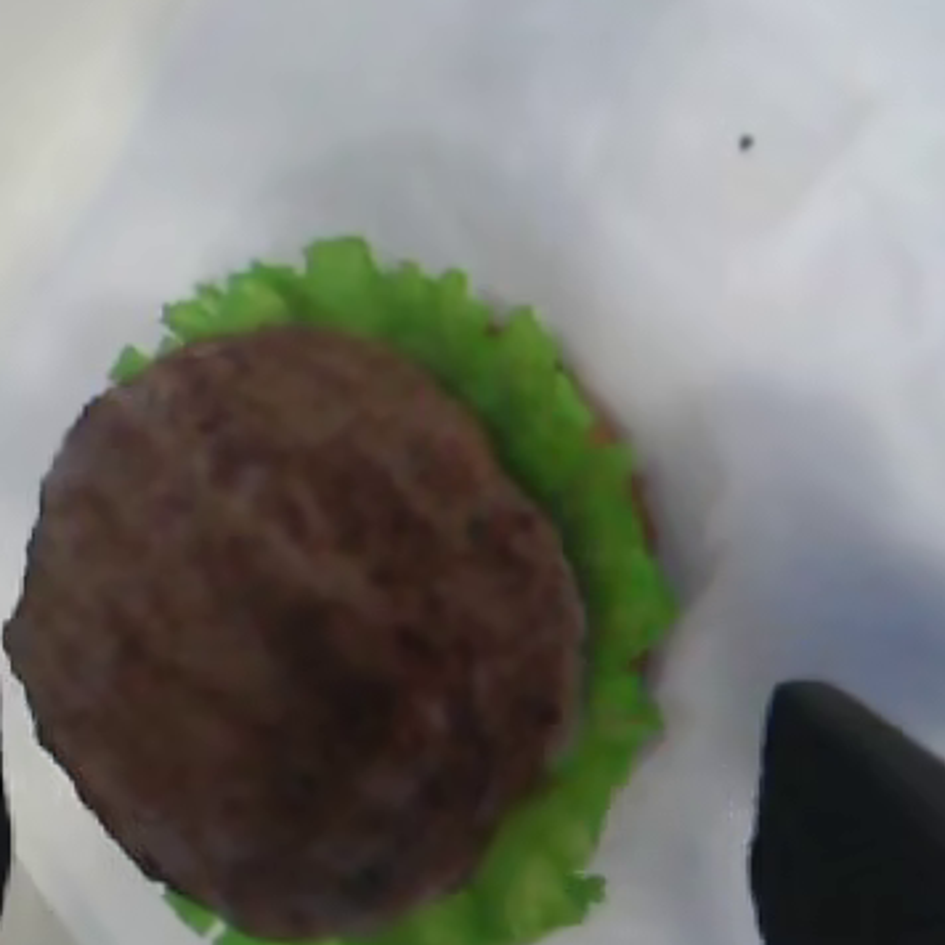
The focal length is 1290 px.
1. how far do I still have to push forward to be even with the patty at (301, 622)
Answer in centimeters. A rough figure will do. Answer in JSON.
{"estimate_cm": 5}
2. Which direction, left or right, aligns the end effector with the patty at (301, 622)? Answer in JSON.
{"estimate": "left"}
